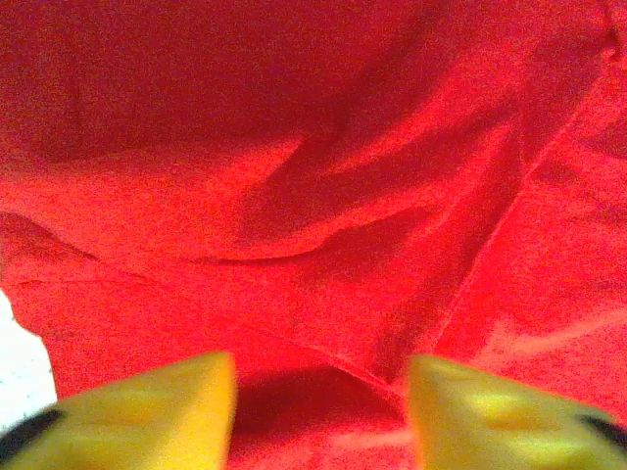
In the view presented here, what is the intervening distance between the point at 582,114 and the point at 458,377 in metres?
0.112

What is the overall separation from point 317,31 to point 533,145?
86mm

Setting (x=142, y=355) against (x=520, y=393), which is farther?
(x=142, y=355)

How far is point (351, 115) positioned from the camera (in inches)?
5.37

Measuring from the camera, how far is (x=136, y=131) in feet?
0.457

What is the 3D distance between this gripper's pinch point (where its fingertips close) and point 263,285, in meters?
0.056

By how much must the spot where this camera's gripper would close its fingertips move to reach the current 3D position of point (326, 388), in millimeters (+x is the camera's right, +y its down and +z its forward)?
(4, 30, 65)

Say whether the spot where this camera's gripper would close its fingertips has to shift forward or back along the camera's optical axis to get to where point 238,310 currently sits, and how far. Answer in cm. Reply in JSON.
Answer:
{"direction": "forward", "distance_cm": 5.0}

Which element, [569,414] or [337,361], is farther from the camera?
[337,361]

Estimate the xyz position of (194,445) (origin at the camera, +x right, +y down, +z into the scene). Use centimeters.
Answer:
(-2.2, 3.8, 6.8)

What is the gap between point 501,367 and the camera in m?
0.152

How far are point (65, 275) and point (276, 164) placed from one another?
9.1 cm

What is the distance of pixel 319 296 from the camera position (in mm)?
143

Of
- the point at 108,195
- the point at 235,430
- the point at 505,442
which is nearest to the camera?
the point at 505,442

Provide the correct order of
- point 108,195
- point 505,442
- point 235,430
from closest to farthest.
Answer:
point 505,442
point 108,195
point 235,430

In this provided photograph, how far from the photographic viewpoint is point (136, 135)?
0.139 m

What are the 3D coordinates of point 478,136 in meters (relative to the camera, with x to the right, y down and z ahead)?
(0.059, -0.035, 0.135)

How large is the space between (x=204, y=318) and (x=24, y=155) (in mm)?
90

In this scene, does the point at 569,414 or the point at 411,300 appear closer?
the point at 569,414

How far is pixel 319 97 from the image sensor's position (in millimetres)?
136

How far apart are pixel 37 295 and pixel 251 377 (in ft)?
0.296

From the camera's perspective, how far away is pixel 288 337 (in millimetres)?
146

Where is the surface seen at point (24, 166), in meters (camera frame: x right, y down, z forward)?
(-0.104, -0.024, 0.136)

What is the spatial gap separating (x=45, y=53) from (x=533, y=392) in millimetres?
179

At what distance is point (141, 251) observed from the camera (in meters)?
0.138

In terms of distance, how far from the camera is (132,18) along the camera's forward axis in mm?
134

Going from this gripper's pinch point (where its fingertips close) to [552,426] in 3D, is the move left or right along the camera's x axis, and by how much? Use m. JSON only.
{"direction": "right", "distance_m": 0.037}
